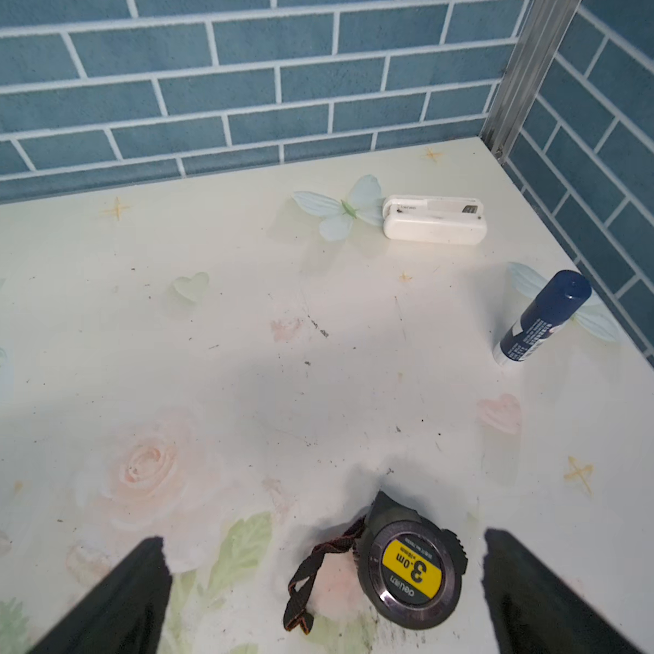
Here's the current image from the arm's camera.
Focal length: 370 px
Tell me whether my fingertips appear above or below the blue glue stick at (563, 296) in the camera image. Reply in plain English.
The fingertips appear below the blue glue stick at (563, 296) in the camera image.
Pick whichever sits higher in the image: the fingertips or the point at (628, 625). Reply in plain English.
In the image, the fingertips appear higher than the point at (628, 625).
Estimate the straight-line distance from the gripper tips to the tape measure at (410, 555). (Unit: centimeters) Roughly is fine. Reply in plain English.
The tape measure at (410, 555) is 15 cm away.
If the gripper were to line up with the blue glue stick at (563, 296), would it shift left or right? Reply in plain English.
right
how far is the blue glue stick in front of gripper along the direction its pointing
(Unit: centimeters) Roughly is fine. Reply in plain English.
Approximately 18 cm.
